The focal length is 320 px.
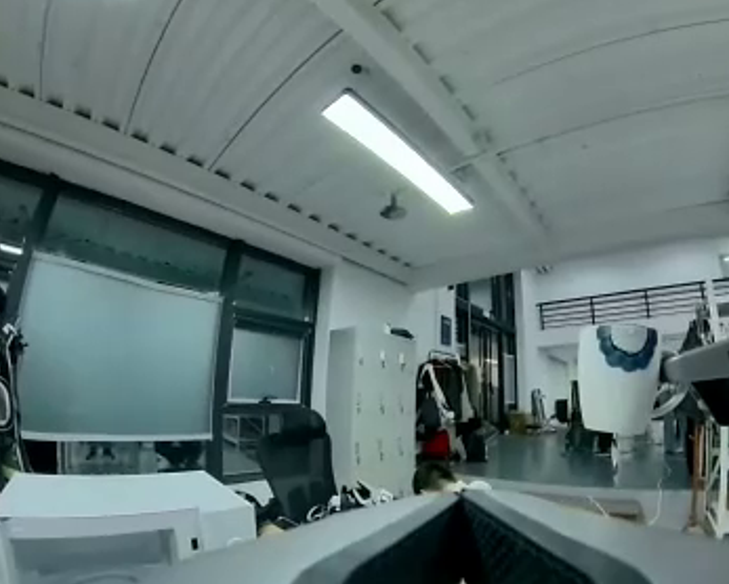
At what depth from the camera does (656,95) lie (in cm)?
125.2

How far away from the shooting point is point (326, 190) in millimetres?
2881

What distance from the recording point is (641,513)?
162.8 cm

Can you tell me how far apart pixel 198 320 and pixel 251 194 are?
1205 millimetres

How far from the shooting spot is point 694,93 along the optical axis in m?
1.103

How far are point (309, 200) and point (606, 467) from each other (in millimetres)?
4510

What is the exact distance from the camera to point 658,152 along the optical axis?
1614 mm

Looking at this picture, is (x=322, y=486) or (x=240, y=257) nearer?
(x=322, y=486)

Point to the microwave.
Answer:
[103, 538]

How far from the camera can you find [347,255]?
367.6cm

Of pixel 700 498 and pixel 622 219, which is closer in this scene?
pixel 700 498

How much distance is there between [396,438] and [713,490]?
307.4 cm

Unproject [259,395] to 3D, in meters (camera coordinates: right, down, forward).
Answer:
(-1.066, 0.990, 3.098)

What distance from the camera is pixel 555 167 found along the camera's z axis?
2106mm

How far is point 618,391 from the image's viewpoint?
190 mm

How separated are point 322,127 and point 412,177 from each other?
0.745 metres

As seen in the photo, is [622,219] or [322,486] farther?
[622,219]

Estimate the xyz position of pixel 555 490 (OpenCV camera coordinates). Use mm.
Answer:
(1829, 2018, 2397)
